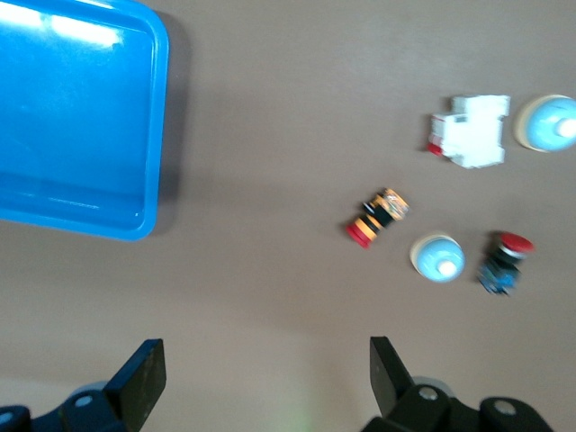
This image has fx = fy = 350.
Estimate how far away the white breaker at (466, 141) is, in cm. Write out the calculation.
Real size ~ 7.7 cm
Endpoints: (464, 167), (471, 97)
Size in pixels = sqrt((471 - 464)**2 + (167 - 97)**2) = 70 px
Distance from the camera = focal length * real size / size in pixels = 350 * 7.7 / 70 = 38.5 cm
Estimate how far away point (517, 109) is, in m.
0.407
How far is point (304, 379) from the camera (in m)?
0.558
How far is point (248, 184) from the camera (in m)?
0.437
